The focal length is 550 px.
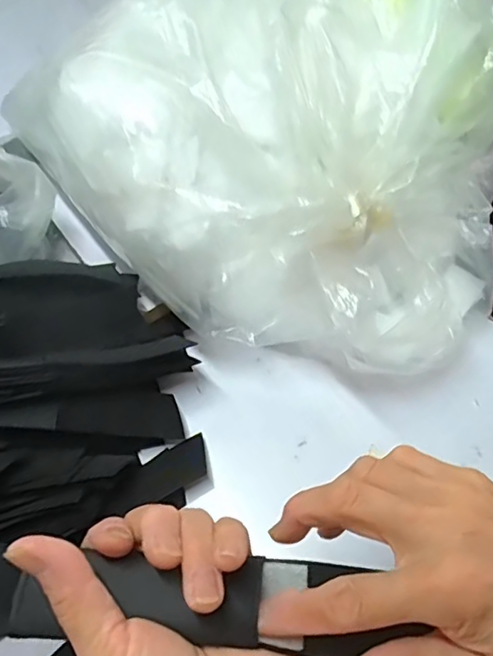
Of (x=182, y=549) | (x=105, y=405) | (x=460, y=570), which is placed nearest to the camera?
(x=460, y=570)

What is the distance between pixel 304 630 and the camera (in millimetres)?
210

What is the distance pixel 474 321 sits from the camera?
0.443m

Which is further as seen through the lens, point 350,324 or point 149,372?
point 149,372

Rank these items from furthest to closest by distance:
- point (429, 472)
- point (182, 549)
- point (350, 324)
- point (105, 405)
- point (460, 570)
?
point (105, 405), point (350, 324), point (429, 472), point (182, 549), point (460, 570)

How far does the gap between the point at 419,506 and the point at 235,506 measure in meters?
0.206

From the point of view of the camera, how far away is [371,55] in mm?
406

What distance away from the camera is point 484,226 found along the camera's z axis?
0.438m

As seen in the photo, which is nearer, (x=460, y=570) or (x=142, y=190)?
(x=460, y=570)

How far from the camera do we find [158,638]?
0.689 feet

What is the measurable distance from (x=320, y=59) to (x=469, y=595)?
0.336 m

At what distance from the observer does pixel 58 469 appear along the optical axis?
406 mm

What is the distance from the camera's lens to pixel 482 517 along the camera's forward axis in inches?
8.61

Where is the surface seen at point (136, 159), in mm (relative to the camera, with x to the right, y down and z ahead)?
(-77, -119, 402)

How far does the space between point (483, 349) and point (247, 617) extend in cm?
30.5

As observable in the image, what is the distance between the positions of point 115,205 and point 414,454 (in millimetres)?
283

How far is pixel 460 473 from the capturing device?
246mm

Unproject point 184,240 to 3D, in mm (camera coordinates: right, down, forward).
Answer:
(-45, -64, 414)

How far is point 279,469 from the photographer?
41.4 cm

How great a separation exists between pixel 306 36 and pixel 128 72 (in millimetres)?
128

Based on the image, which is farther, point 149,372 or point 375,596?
point 149,372

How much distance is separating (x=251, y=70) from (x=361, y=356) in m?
0.222

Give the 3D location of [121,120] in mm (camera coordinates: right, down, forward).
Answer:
(-89, -148, 409)
